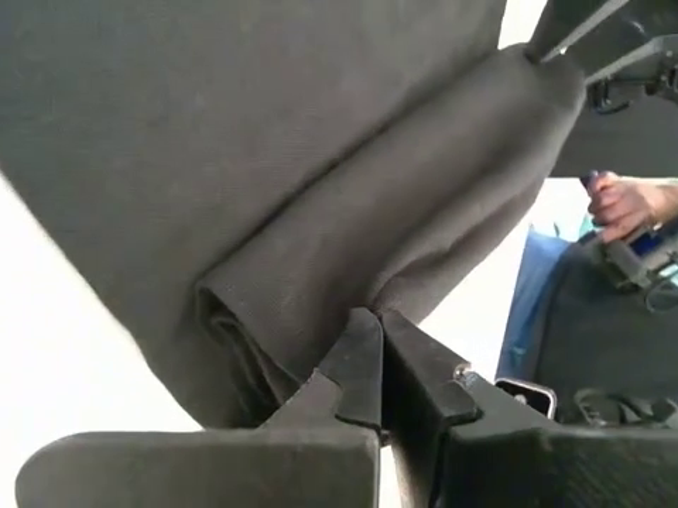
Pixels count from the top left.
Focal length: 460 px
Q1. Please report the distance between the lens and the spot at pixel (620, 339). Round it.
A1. 69 cm

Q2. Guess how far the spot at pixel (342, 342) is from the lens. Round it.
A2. 9 cm

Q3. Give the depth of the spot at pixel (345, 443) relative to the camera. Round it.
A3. 3 cm

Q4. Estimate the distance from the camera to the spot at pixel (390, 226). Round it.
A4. 15 cm

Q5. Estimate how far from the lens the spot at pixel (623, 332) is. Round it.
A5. 69 cm

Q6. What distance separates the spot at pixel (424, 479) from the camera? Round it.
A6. 7 cm

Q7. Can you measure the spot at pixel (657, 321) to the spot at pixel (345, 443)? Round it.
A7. 79 cm

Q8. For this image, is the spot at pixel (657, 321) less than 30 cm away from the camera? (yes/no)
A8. No

